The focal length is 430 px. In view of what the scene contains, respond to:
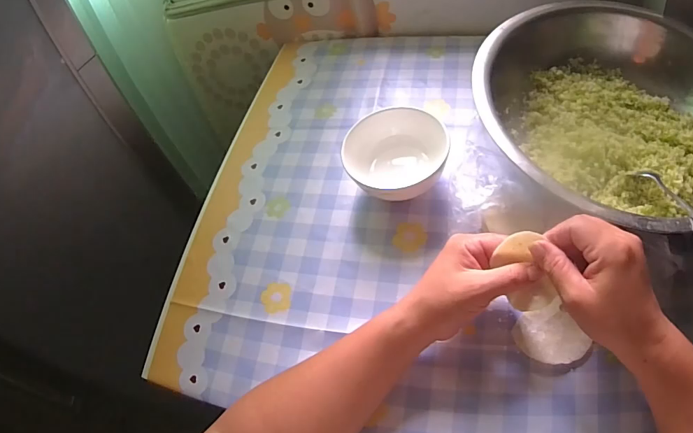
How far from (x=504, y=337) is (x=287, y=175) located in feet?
1.029

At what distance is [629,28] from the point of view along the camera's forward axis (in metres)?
0.384

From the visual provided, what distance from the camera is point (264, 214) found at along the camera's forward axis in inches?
19.64

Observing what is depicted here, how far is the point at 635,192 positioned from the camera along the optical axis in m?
0.391

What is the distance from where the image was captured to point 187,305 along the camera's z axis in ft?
1.482

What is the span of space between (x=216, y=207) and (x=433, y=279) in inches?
12.06

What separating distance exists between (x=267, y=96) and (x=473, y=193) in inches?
13.98

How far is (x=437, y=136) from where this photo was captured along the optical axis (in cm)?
45.4

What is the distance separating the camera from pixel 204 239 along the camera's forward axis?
0.496m

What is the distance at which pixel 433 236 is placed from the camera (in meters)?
0.435

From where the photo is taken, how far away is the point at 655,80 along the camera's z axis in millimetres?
438

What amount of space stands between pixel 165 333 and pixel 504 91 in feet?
1.536

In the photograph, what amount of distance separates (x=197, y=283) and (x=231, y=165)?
17.1cm

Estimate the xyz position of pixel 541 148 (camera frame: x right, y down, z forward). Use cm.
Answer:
(22.2, -7.4, 45.1)

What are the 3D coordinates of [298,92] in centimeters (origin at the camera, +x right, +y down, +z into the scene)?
(-7.4, -18.0, 61.2)

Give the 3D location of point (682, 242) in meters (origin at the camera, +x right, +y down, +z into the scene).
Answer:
(0.349, 0.040, 0.351)

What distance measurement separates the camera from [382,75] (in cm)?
59.3

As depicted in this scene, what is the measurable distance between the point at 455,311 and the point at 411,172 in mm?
181
